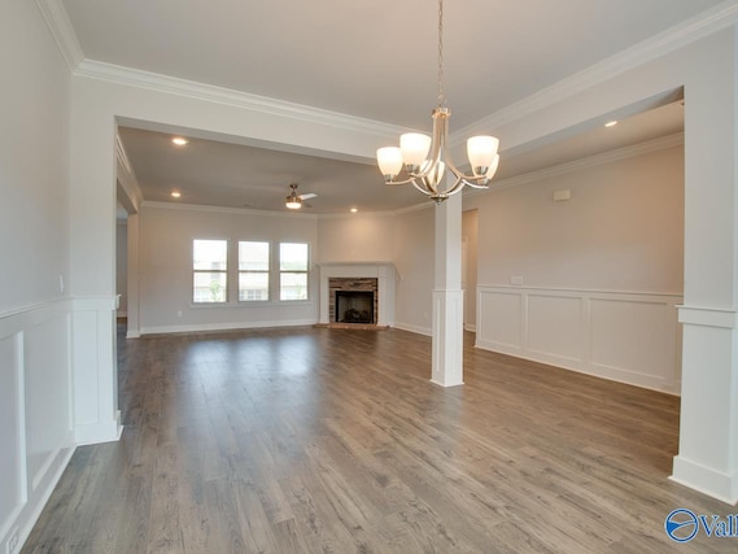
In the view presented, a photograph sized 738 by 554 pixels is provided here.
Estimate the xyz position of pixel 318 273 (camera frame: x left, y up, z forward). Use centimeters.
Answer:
(122, 10, 949)

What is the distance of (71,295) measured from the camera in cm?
279

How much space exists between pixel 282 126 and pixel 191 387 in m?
2.91

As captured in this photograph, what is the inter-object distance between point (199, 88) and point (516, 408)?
387 centimetres

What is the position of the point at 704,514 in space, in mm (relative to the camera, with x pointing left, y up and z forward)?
(-1759, -1241, 2003)

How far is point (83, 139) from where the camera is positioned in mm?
2854

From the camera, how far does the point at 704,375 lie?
2241 mm

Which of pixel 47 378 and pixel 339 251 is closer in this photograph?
pixel 47 378

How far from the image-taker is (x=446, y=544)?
5.87 ft

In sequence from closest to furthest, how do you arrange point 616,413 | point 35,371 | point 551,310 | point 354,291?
point 35,371, point 616,413, point 551,310, point 354,291

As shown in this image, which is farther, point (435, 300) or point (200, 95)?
point (435, 300)

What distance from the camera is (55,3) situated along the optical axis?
218cm

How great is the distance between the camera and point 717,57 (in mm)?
2191

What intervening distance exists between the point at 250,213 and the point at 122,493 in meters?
7.18

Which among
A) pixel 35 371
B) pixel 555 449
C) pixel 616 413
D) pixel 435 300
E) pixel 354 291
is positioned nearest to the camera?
pixel 35 371

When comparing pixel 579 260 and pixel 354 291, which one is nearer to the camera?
pixel 579 260

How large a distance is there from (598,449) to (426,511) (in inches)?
59.8

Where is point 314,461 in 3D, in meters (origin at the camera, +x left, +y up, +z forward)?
(0.36, -1.22, 2.59)

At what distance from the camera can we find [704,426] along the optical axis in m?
2.23

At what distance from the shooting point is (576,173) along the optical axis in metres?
4.99

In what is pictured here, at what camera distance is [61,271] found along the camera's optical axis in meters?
2.60

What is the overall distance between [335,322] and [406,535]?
7556 mm

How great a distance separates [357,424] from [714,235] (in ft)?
8.95
